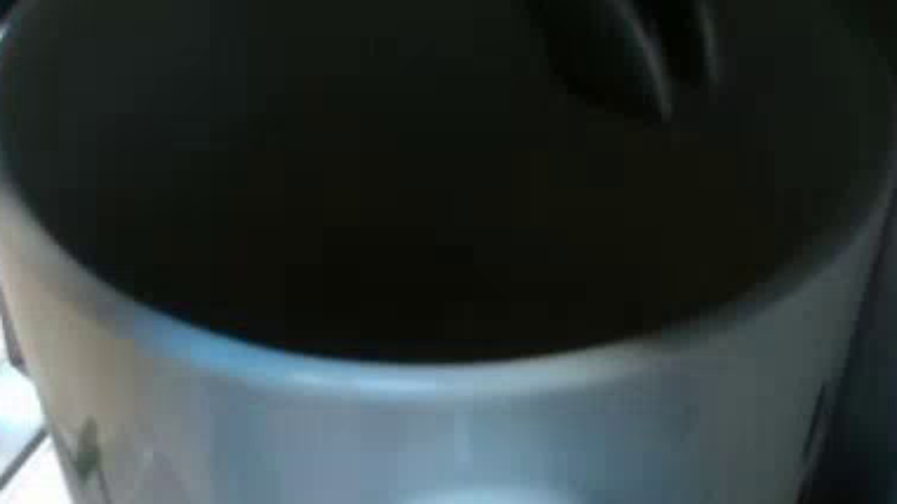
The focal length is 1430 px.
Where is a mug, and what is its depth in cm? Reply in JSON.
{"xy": [554, 375], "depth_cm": 10.5}
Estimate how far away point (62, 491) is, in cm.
22.8
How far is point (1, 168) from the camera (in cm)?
12.1
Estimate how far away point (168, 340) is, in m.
0.107
